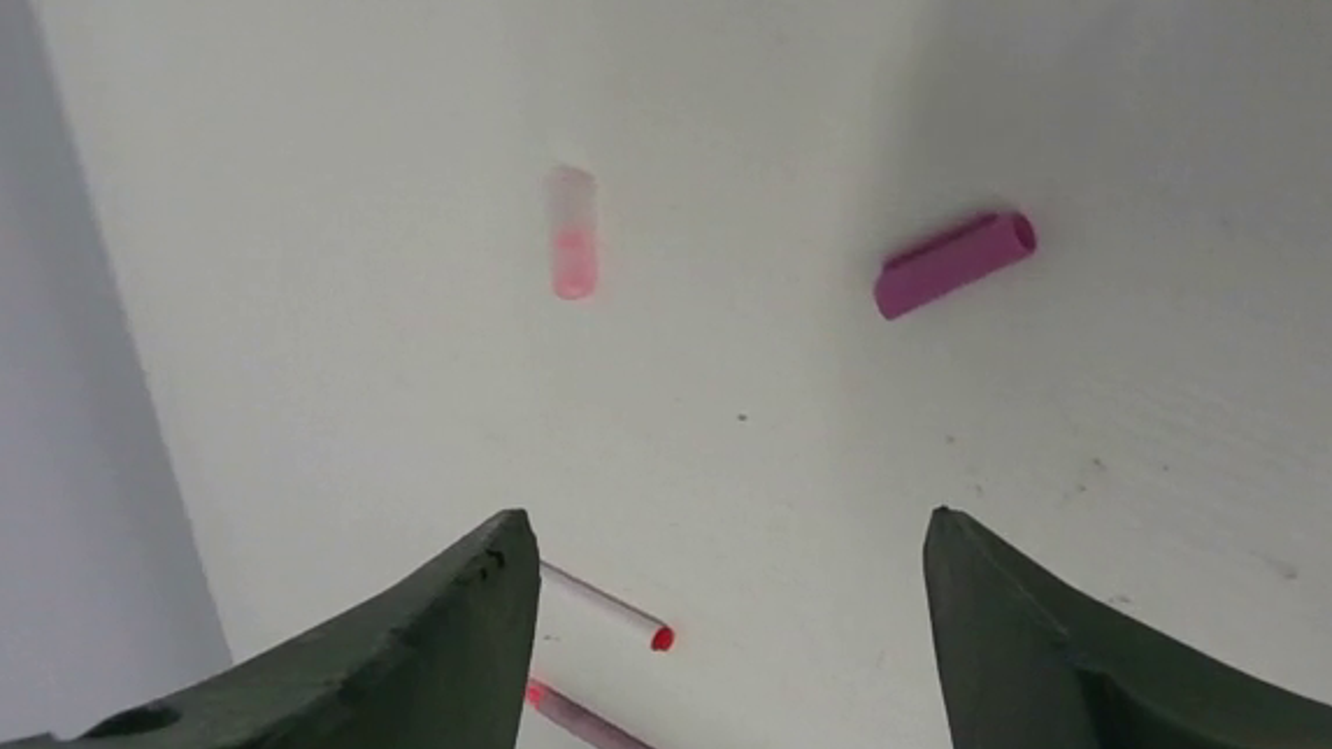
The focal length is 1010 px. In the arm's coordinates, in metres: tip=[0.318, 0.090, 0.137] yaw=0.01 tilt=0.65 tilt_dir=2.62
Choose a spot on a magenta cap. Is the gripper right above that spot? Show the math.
Magenta cap: at (993, 238)
Where the gripper would land: (1018, 262)
Offset right in the picture: about -0.007 m
Offset up in the picture: about 0.004 m
Picture right, in the arm's axes = (cos(yaw), sin(yaw)) = (cos(0.01), sin(0.01)) = (1.000, 0.010)
Picture up, in the arm's axes = (-sin(yaw), cos(yaw)) = (-0.010, 1.000)
Move = offset right * picture right + offset up * picture up = -0.007 * (1.000, 0.010) + 0.004 * (-0.010, 1.000) = (-0.007, 0.004) m
Target = tip + move = (0.318, 0.090) + (-0.007, 0.004) = (0.311, 0.094) m
Distance to move = sqrt((-0.007)^2 + 0.004^2) = 0.008 m
Lined up (within 0.02 m)? 0.008 < 0.02, so yes
